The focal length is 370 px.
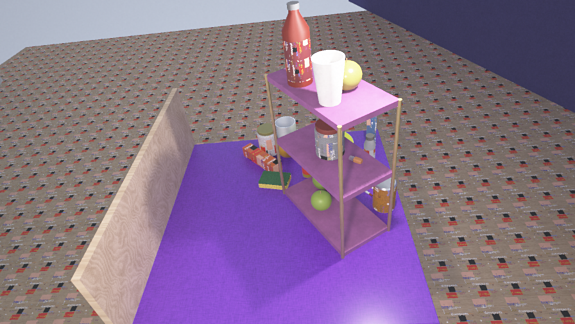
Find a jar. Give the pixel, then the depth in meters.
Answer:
(266, 139), 1.483 meters

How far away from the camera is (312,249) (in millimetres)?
1156

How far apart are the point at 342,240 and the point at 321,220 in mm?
166

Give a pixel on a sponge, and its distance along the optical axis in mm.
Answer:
(274, 180), 1389 mm

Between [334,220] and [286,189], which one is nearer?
[334,220]

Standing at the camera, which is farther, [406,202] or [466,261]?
[406,202]

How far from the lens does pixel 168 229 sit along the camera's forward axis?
4.220 feet

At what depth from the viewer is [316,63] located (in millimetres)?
835

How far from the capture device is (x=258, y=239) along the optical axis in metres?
1.209

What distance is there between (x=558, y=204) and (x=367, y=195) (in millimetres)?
1685

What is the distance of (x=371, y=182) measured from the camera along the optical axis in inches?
39.61

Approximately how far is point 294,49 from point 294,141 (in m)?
0.340

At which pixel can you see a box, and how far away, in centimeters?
(260, 157), 147.5 centimeters

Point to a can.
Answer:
(383, 196)

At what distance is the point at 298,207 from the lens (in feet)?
4.228

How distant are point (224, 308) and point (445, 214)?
1.728m

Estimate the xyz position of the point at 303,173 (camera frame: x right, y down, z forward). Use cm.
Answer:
(6.2, 4.5, 141.4)

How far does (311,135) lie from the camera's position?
1210 mm

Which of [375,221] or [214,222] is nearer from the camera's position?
[375,221]

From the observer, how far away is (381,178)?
101.7 cm

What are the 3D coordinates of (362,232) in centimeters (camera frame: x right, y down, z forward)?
(23.4, 21.8, 116.4)
